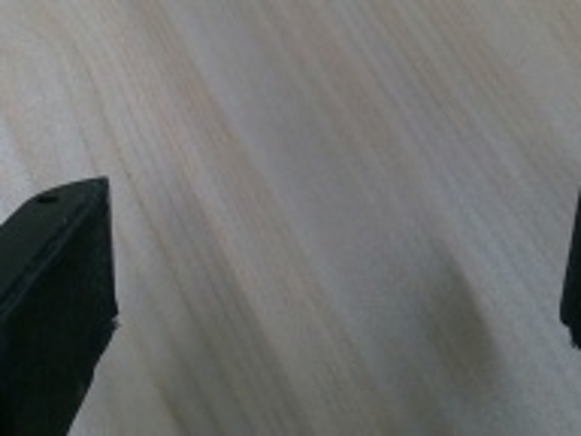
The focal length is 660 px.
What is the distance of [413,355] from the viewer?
12.3 cm

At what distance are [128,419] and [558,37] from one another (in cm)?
11.6

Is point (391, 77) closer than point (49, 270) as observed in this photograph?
No

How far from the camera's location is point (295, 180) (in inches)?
5.10

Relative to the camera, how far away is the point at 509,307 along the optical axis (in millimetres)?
126

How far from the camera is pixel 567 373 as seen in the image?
4.89 inches

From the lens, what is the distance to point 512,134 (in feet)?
0.440

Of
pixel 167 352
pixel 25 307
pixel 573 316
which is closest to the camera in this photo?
pixel 25 307

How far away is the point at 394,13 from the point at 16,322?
0.341ft

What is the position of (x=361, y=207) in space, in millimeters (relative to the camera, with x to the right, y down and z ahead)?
(14, -2, 129)

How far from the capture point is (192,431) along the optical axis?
11.8cm

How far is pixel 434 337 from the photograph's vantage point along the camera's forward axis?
12.4cm

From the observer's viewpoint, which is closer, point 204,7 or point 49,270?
point 49,270

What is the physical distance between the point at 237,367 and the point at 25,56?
3.00 inches

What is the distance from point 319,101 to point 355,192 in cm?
2.0

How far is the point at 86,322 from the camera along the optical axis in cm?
8.4

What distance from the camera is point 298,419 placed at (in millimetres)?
120

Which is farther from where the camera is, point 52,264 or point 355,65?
point 355,65

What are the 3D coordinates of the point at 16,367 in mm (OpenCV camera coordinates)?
(-27, 15, 66)

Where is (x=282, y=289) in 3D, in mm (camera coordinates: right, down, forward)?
(-2, 13, 125)

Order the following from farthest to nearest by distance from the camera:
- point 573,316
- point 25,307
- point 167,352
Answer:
point 167,352, point 573,316, point 25,307

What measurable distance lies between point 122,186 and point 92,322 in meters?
0.047
